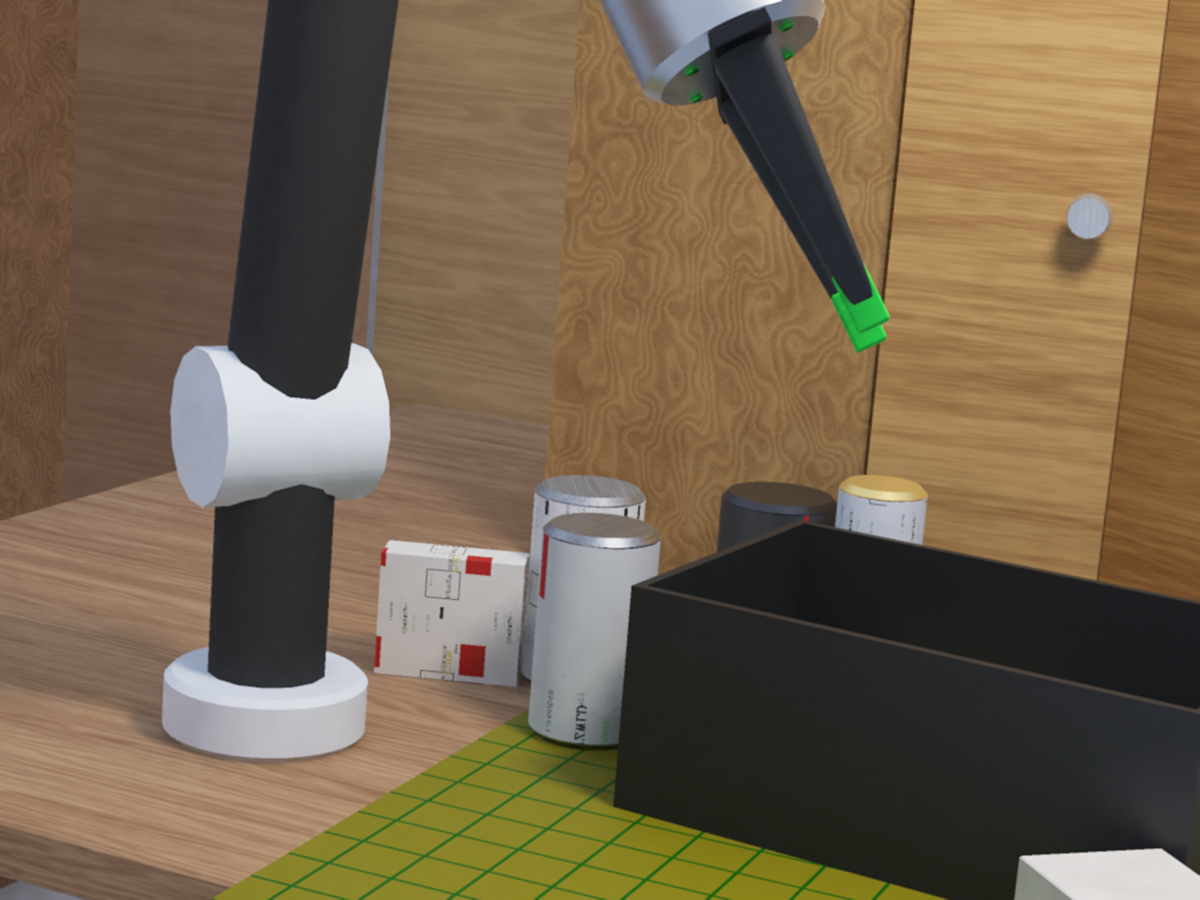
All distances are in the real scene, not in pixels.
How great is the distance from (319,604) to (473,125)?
343.2cm

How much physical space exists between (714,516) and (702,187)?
21.9cm

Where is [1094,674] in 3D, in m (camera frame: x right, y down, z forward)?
(0.271, 0.123, 1.345)

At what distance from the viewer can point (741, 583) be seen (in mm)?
1360

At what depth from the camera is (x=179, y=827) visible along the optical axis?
121.0cm

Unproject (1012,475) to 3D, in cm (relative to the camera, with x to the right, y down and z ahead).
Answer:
(25.5, 1.6, 152.2)

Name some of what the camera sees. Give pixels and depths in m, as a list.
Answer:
- box (451, 613): 1.464 m

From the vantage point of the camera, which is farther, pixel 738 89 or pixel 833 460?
pixel 833 460

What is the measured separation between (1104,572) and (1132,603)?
0.477 metres

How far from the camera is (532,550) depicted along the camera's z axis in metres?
1.465

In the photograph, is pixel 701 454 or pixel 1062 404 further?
pixel 701 454

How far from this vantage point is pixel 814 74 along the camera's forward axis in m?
1.551

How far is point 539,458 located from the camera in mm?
2101

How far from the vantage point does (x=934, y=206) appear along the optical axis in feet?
4.937

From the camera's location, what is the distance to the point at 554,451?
173.9cm

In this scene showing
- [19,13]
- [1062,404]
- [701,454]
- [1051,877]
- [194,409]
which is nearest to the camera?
[1051,877]

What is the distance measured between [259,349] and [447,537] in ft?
1.805

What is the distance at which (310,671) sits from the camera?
1.333m
